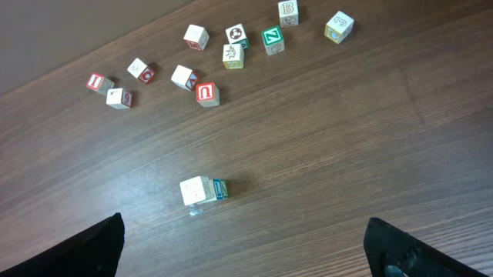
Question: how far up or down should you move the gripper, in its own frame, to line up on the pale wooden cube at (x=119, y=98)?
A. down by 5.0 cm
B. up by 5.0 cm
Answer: A. down by 5.0 cm

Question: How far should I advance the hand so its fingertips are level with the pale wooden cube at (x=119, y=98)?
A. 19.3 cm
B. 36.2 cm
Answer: B. 36.2 cm

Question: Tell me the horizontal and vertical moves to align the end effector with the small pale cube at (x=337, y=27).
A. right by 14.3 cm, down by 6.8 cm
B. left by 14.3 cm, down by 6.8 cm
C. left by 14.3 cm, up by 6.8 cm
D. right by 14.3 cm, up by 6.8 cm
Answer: D. right by 14.3 cm, up by 6.8 cm

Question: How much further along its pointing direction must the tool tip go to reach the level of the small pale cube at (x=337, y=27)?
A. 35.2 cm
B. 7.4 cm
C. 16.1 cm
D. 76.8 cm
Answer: A. 35.2 cm

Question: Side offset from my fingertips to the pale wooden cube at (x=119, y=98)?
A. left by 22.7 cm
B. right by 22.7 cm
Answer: A. left by 22.7 cm

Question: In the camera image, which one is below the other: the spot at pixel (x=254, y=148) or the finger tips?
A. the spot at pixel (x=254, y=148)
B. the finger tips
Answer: B. the finger tips

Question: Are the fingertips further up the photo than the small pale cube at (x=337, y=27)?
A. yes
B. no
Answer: B. no

